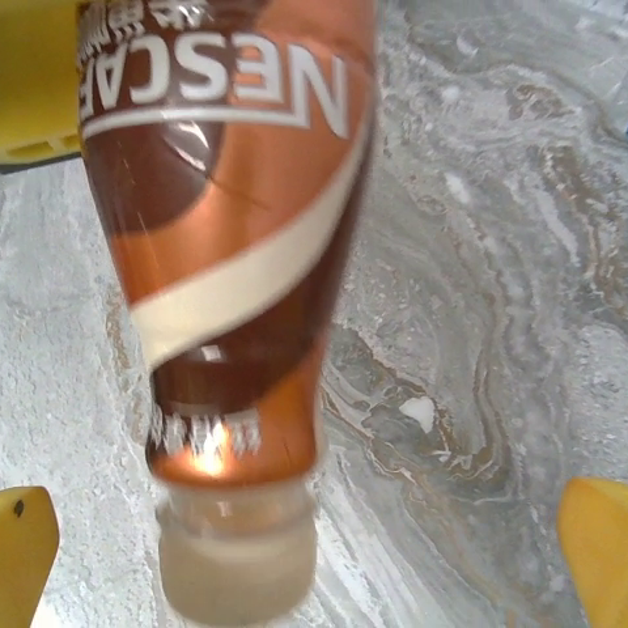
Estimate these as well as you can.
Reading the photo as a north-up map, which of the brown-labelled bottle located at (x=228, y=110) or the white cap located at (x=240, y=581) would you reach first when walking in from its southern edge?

The white cap.

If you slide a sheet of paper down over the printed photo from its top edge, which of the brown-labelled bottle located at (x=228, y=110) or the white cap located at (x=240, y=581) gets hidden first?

The brown-labelled bottle.

